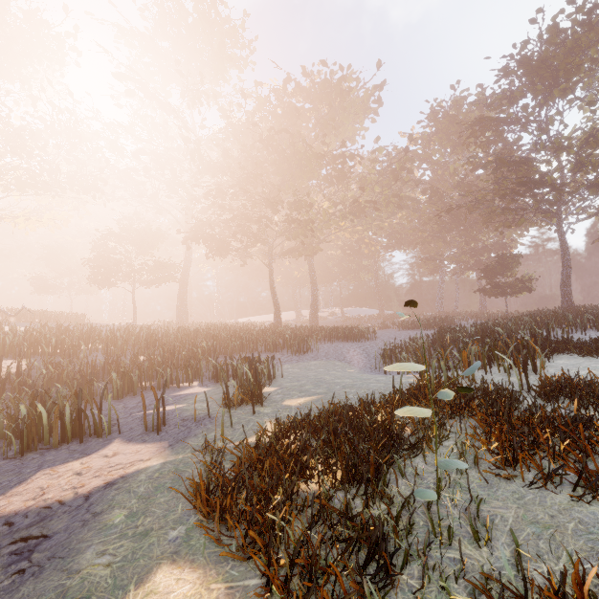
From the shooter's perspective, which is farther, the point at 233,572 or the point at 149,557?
the point at 149,557

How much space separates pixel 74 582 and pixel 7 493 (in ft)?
10.4

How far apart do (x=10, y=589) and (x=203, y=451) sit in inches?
118

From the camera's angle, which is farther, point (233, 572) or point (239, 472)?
point (239, 472)

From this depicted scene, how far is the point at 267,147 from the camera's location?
1147 inches

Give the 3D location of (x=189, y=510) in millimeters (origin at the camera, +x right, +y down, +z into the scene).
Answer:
(-1394, 2680, 3885)

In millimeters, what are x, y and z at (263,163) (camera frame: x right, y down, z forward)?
(-3719, -14102, 31659)

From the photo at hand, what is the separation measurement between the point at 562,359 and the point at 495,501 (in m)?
10.8

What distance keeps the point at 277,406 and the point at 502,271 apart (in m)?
37.5

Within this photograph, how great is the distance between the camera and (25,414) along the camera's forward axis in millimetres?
6620

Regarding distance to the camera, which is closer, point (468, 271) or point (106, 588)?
point (106, 588)

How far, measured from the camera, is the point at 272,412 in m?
7.75

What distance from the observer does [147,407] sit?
976 cm

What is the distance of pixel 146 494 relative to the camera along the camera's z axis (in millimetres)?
4371

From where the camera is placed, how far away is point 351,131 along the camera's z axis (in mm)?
45598

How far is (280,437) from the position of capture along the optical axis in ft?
17.6

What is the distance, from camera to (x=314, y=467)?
175 inches

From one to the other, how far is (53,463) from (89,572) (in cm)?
393

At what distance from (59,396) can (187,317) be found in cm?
3524

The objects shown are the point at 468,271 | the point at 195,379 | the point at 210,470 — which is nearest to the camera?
the point at 210,470

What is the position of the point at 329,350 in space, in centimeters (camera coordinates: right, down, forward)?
(214, 364, 2185)

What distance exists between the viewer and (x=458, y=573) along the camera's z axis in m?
2.58

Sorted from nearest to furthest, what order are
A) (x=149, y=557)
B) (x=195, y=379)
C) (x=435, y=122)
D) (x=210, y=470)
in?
(x=149, y=557) < (x=210, y=470) < (x=195, y=379) < (x=435, y=122)
